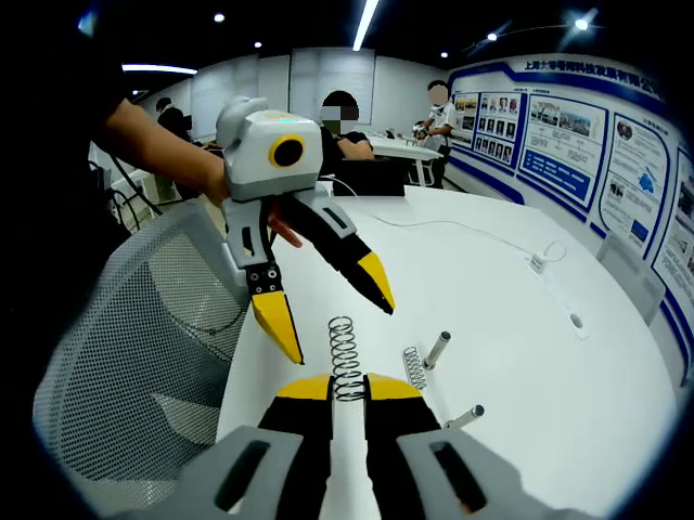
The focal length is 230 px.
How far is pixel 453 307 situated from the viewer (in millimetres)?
318

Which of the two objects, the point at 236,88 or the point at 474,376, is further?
the point at 236,88

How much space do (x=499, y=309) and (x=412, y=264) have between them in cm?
17.4

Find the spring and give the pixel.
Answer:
(345, 359)

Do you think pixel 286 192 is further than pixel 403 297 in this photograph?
No

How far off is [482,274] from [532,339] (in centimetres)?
16.5

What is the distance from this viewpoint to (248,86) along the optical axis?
3.178 metres

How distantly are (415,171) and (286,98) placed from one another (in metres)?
3.327

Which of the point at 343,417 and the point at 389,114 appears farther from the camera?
the point at 389,114

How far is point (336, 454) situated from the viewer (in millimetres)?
157

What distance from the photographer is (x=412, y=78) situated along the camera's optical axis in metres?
3.269

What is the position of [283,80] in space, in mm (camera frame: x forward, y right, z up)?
(3222, -1332, 3708)

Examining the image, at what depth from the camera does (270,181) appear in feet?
0.514

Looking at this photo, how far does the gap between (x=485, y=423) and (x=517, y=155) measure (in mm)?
3110

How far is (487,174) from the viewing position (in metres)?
2.776

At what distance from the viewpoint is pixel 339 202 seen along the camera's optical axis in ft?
2.059

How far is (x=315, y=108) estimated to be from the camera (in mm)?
3675

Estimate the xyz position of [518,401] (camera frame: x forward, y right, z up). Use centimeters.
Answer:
(18.6, 20.5, -16.3)
